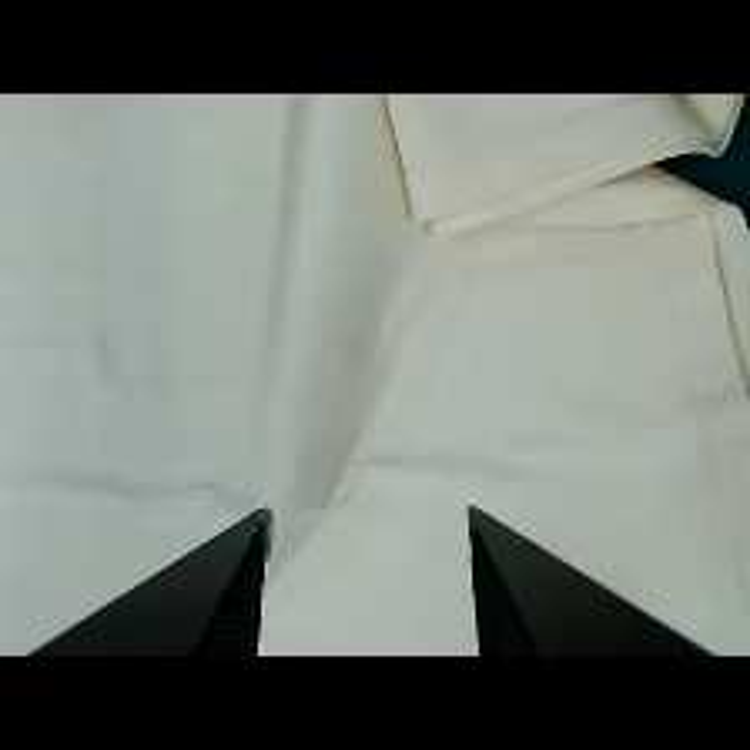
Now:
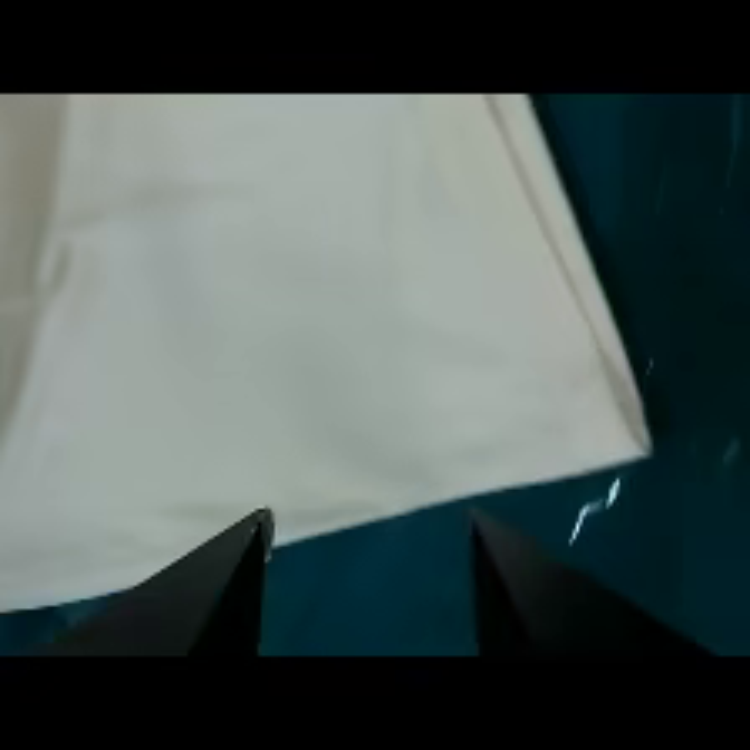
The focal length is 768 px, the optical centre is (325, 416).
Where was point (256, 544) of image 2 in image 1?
on the gripper
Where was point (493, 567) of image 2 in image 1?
on the gripper
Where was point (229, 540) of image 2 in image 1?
on the gripper
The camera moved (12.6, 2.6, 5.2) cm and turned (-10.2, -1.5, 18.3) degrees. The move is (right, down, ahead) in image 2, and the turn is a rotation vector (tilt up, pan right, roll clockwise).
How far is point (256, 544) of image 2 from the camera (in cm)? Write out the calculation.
Match in image 1: it moves with the camera, so can't triangulate
Depth ~ 15.3 cm
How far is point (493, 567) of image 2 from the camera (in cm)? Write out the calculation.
Match in image 1: it moves with the camera, so can't triangulate
Depth ~ 13.9 cm
